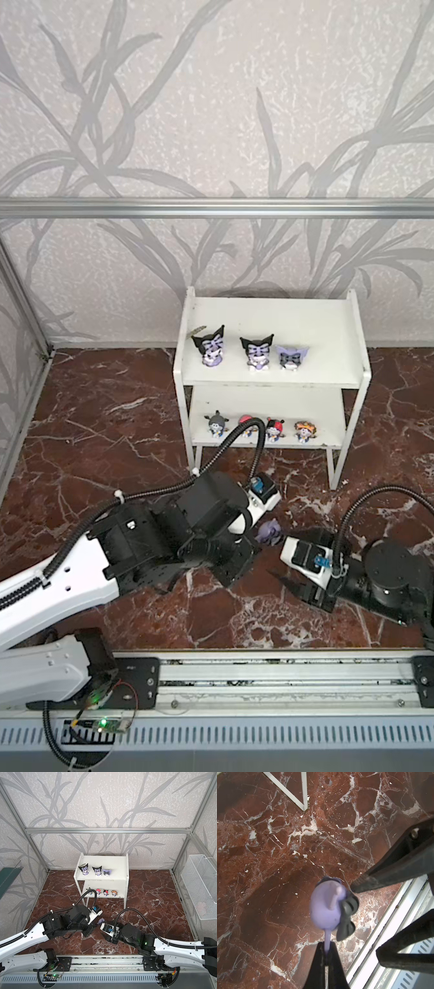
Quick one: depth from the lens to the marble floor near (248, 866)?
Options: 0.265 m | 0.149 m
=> 0.265 m
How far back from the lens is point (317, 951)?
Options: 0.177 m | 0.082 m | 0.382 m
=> 0.082 m
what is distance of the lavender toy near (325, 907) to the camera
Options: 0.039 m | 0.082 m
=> 0.082 m
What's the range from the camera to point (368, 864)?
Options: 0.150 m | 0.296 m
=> 0.296 m
